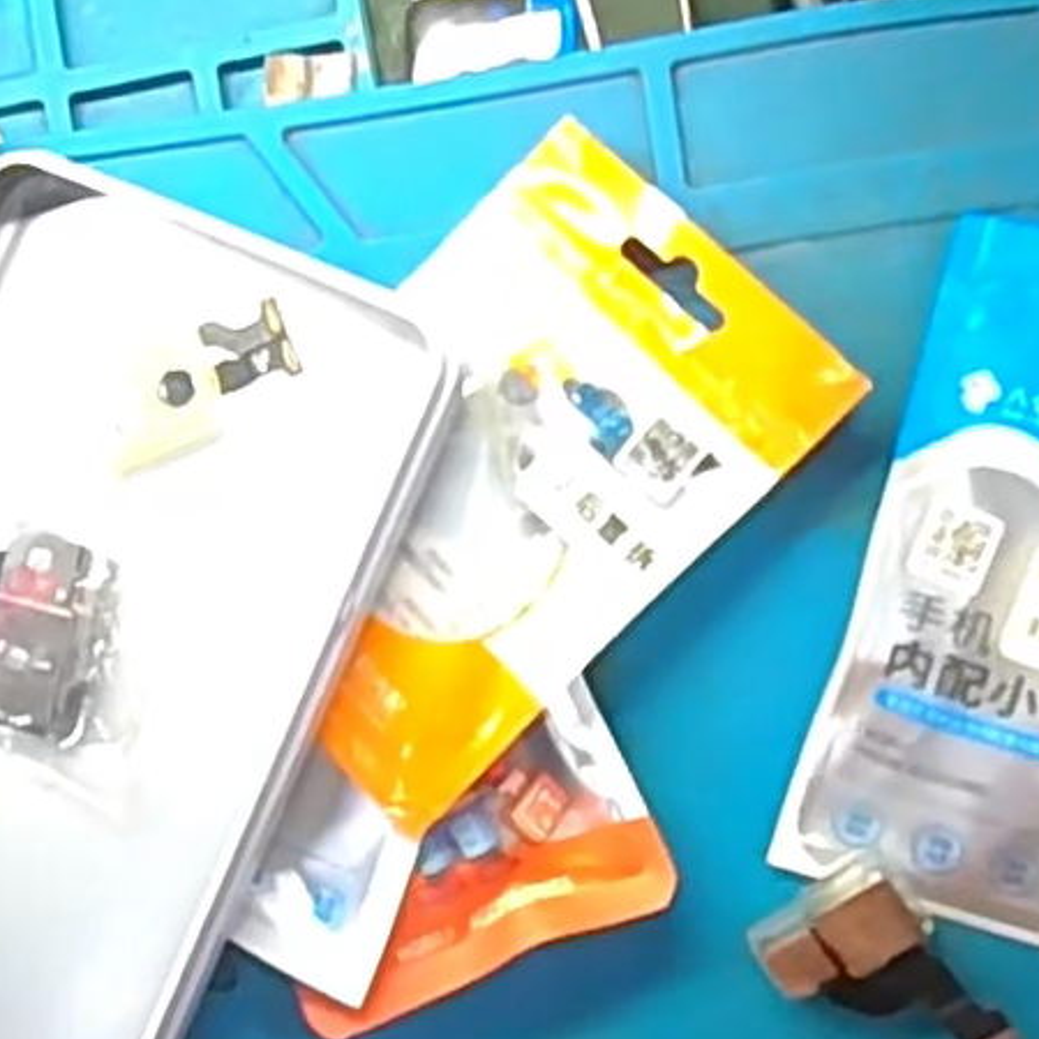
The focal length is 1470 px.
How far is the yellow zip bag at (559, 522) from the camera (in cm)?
27.4
